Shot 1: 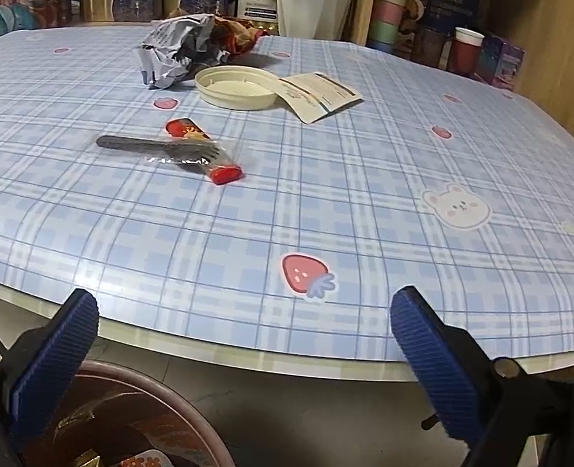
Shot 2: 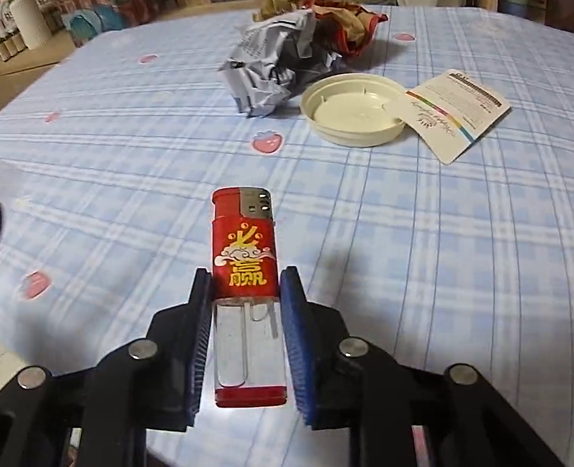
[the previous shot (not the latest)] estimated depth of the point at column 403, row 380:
7.3 inches
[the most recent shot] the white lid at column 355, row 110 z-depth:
11.6 inches
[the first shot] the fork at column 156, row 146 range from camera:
9.9 inches
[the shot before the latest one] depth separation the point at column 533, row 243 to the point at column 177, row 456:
6.1 inches
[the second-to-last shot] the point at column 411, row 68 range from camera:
22.6 inches
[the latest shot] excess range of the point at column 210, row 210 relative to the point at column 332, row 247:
1.3 inches
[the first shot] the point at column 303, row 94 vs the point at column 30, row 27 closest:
the point at column 303, row 94
